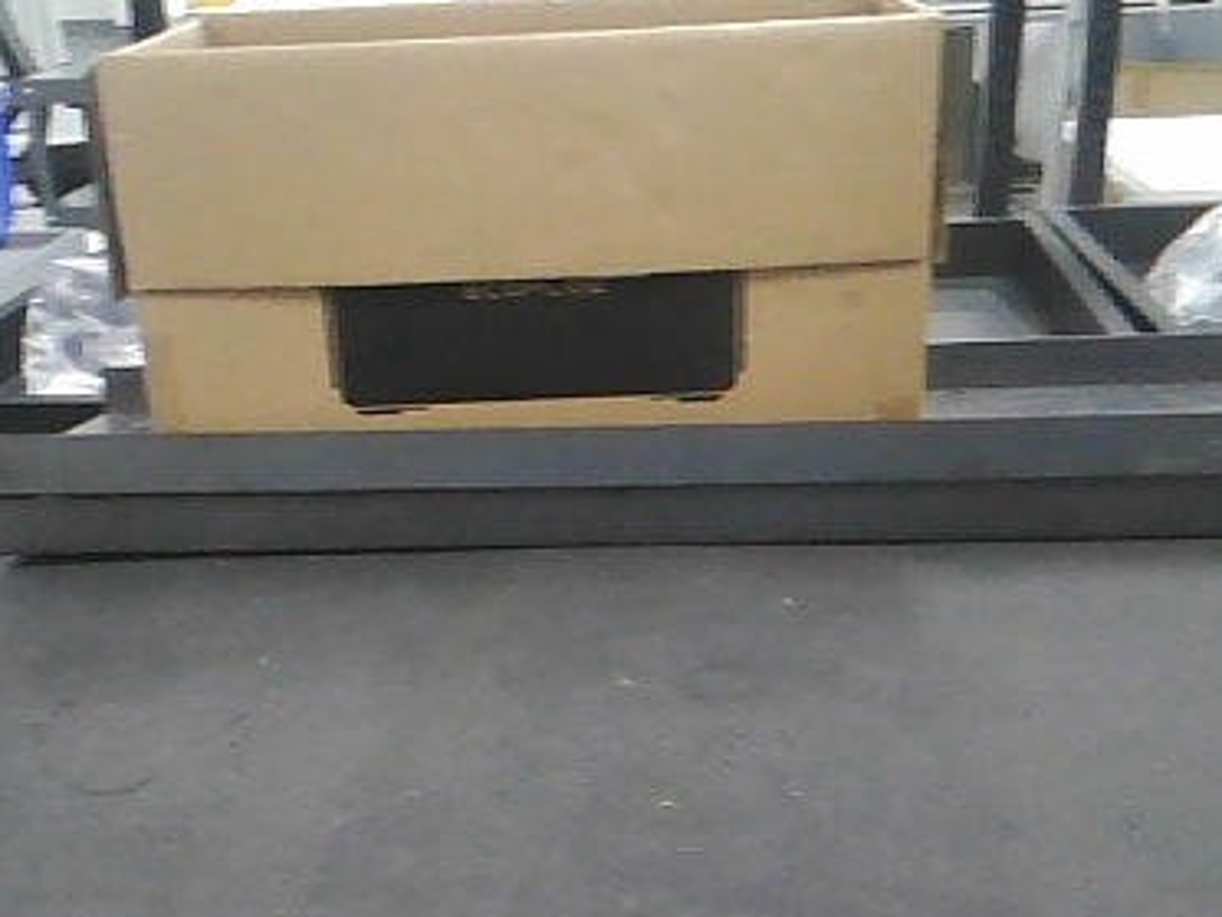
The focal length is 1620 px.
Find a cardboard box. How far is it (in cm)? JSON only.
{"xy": [661, 192], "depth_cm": 88.5}
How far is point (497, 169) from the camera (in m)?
0.882
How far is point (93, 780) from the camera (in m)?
0.753
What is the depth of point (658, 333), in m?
0.914
